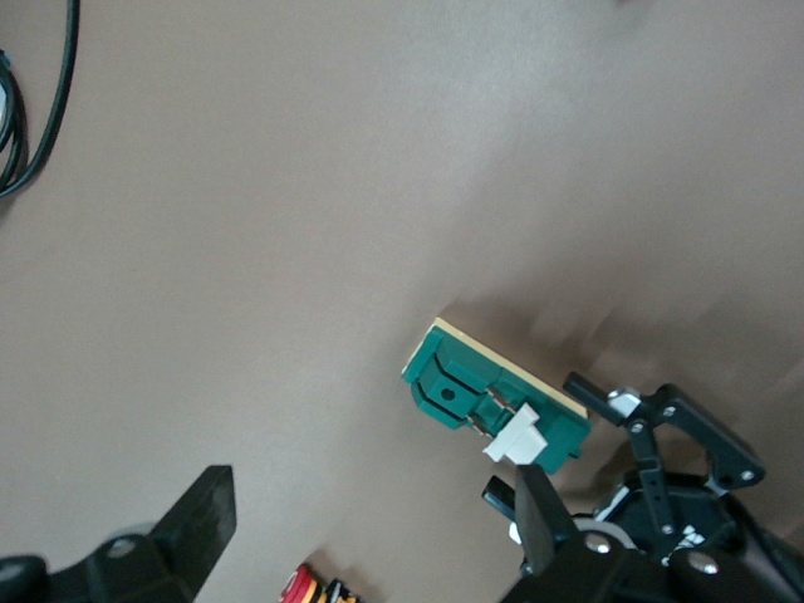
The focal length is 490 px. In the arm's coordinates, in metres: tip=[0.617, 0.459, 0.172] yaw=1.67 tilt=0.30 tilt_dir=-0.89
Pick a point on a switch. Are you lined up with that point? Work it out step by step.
Switch: pixel (471, 377)
Spot straight below the gripper: (447, 331)
Offset right in the picture ≈ 0.019 m
Offset up in the picture ≈ -0.019 m
Picture right, in the arm's axes = (cos(yaw), sin(yaw)) = (cos(1.67), sin(1.67)) = (-0.099, 0.995)
Picture up, in the arm's axes = (-sin(yaw), cos(yaw)) = (-0.995, -0.099)
Move = offset right · picture right + offset up · picture up = 0.019 · (-0.099, 0.995) + (-0.019) · (-0.995, -0.099) = (0.017, 0.021) m
Goal = tip + move = (0.617, 0.459) + (0.017, 0.021) = (0.634, 0.480) m
Distance to move = √(0.017² + 0.021²) = 0.027 m
Lined up (within 0.02 m)? 0.027 ≥ 0.02, so no
